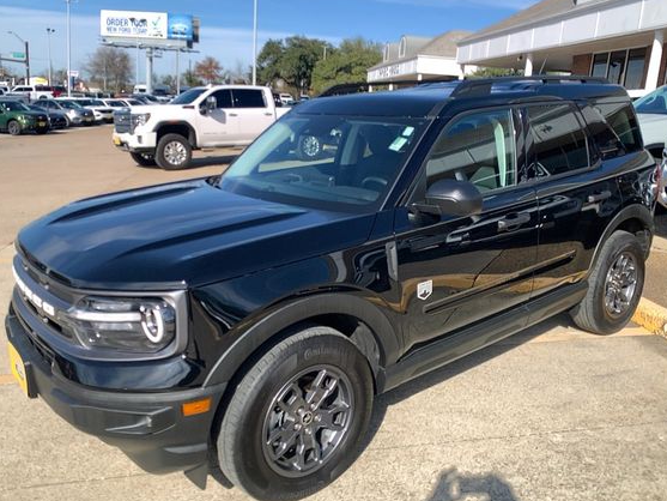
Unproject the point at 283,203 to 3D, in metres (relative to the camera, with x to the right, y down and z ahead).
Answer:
(-0.27, -0.25, 3.11)

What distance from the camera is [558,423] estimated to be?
3306mm

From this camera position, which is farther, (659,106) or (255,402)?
(659,106)

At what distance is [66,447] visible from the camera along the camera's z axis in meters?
3.03

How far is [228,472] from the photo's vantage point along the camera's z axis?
2460mm

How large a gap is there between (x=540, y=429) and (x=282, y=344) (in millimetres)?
1670

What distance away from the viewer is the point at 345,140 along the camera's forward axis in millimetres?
3529

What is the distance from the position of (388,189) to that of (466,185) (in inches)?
15.1

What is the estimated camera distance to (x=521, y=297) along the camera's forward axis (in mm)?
3609

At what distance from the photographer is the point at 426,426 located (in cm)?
326

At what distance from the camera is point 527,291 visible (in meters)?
3.64

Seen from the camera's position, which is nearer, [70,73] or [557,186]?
[557,186]

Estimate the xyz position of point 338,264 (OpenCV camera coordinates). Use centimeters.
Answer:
(2, 6, 260)

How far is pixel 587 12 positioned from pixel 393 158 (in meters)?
17.4

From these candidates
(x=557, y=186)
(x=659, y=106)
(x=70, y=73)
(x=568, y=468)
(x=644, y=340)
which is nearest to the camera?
(x=568, y=468)

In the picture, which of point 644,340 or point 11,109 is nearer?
point 644,340

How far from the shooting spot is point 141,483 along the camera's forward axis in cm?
278

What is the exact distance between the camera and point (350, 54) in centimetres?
7242

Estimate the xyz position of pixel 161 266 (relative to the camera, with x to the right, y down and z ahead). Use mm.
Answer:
(-672, 63, 2292)

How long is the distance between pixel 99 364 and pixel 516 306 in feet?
7.99

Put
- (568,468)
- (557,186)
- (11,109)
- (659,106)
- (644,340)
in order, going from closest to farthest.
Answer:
(568,468) → (557,186) → (644,340) → (659,106) → (11,109)

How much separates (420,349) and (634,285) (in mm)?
2356

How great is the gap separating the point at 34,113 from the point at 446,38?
26.8m
